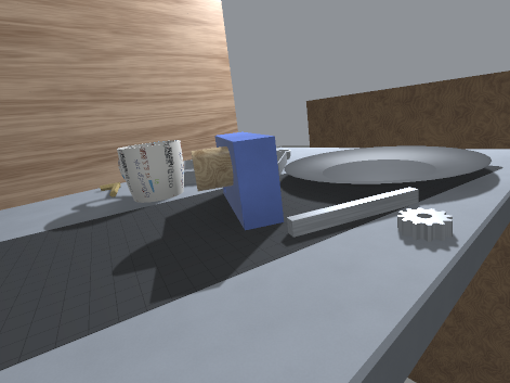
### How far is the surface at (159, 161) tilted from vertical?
Roughly 2 deg.

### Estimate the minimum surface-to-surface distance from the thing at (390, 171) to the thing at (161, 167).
Roughly 13 cm.

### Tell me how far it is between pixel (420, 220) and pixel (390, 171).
Roughly 17 cm.

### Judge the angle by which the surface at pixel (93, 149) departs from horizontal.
Roughly 90 deg.

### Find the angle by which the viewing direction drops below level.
Roughly 15 deg.

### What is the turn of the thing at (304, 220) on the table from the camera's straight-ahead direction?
Roughly 73 deg.

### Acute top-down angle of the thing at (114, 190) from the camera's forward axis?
Roughly 19 deg.

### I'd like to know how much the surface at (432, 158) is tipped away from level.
Roughly 16 deg.

